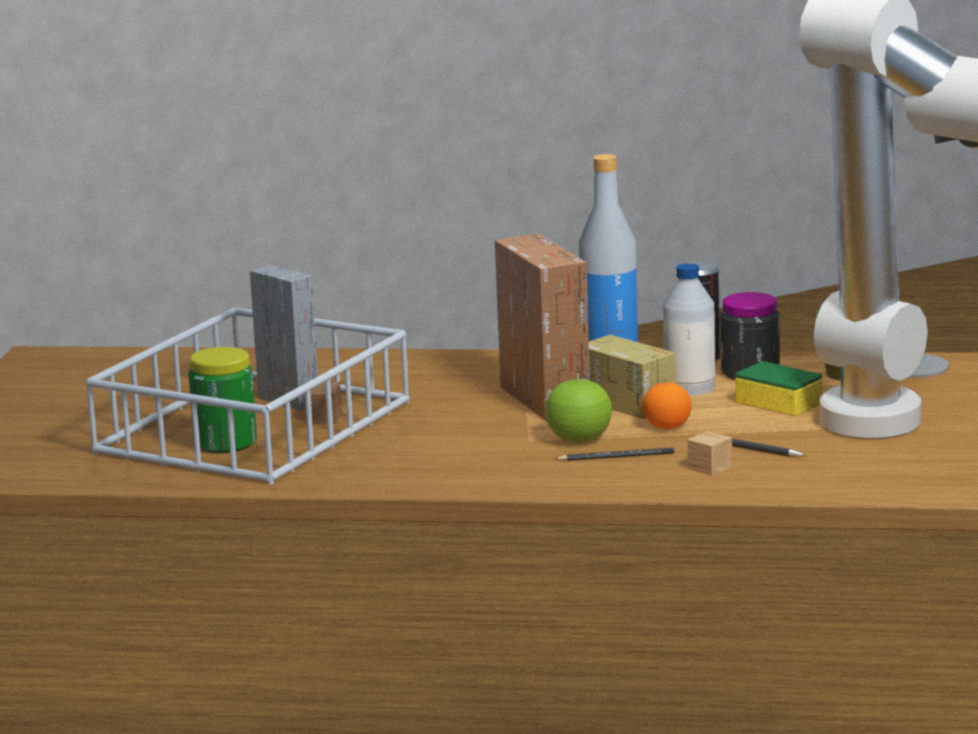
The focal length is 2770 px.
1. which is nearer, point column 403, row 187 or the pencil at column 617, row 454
It looks like the pencil at column 617, row 454 is nearer.
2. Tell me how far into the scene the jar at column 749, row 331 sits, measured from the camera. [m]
The depth is 3.66 m.
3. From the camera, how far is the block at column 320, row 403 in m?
3.59 m or so.
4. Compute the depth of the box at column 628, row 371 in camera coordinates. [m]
Looks like 3.56 m.
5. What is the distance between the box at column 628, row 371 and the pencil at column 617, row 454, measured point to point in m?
Roughly 0.17 m.
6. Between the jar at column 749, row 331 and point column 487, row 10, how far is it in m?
Looks like 3.05 m.
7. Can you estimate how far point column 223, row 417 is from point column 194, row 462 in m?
Close to 0.08 m.
